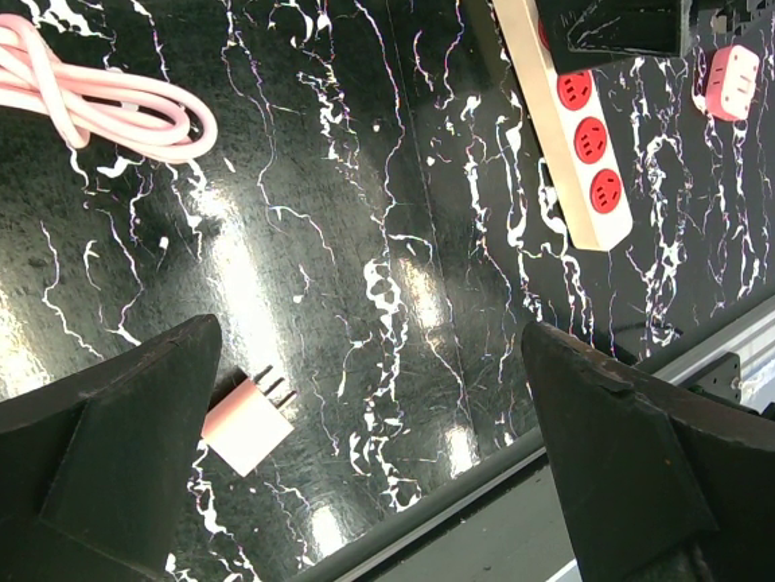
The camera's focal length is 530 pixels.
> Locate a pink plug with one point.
(249, 423)
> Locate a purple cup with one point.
This image doesn't seem to have a purple cup in it.
